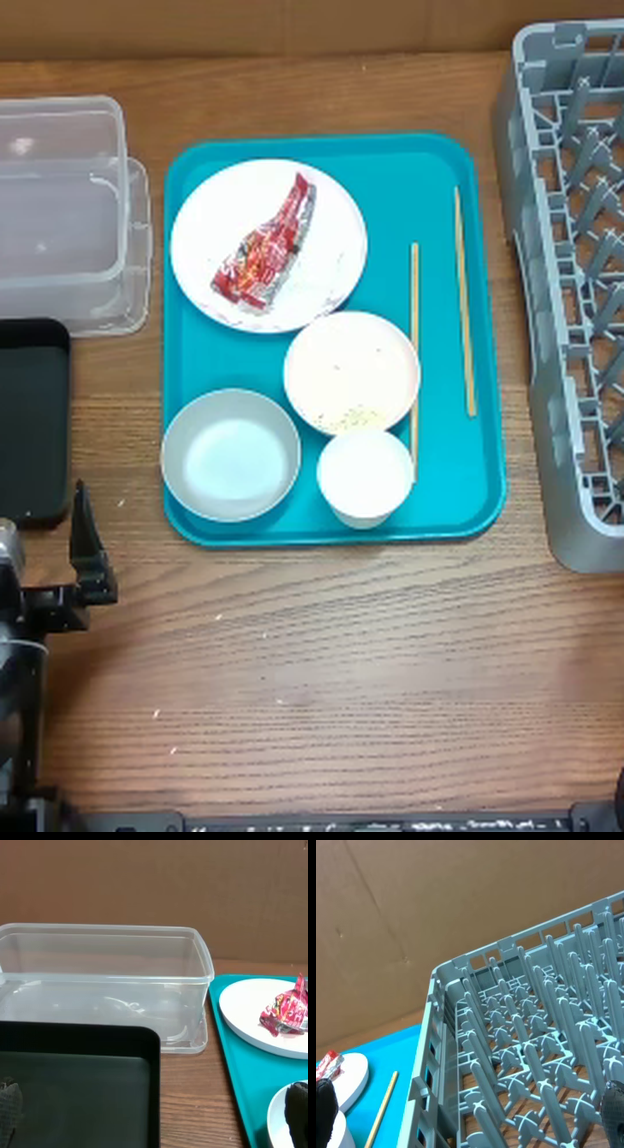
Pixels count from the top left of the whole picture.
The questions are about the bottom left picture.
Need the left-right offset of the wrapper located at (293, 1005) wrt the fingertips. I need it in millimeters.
Right 183 mm
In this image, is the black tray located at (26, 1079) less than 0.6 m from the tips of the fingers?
Yep
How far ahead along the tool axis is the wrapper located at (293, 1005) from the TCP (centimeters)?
About 24.9 cm
